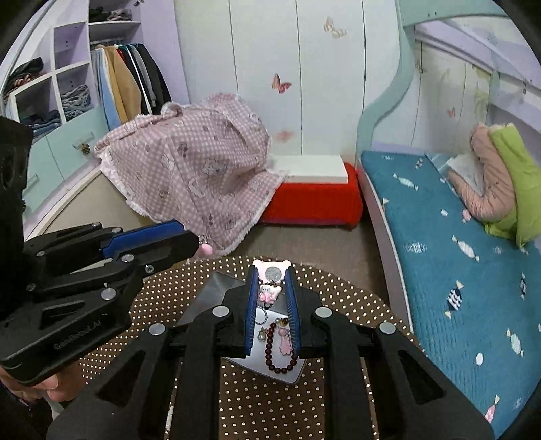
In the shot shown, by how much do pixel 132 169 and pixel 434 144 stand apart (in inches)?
72.61

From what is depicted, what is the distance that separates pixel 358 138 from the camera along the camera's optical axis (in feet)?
3.982

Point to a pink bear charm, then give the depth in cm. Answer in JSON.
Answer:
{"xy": [271, 271], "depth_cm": 12.5}

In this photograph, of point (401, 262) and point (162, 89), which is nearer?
point (401, 262)

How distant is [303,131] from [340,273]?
0.919 meters

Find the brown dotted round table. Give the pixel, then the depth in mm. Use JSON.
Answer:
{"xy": [169, 291], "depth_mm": 307}

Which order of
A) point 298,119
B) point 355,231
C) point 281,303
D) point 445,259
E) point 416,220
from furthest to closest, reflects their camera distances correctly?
point 355,231, point 298,119, point 416,220, point 445,259, point 281,303

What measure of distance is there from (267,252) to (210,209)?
0.536 metres

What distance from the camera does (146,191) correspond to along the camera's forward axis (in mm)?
768

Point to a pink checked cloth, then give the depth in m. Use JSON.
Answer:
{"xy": [203, 162], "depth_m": 0.795}

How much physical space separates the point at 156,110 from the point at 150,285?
114.6cm

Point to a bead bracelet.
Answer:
(276, 355)

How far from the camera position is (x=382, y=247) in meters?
0.831

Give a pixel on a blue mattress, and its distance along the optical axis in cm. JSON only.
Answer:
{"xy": [440, 237], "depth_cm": 65.8}

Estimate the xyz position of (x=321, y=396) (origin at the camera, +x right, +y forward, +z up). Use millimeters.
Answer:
(60, 175, -207)

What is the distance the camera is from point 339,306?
0.869 ft

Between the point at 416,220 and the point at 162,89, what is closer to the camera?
the point at 416,220

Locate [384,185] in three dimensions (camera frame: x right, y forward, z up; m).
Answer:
(0.589, 0.956, 0.180)

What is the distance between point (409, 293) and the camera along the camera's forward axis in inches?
21.10

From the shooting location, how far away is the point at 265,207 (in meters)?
1.183

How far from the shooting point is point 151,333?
0.060 m

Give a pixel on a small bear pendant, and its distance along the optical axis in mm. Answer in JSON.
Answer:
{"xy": [269, 293], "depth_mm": 120}

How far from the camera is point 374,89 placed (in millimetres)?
985
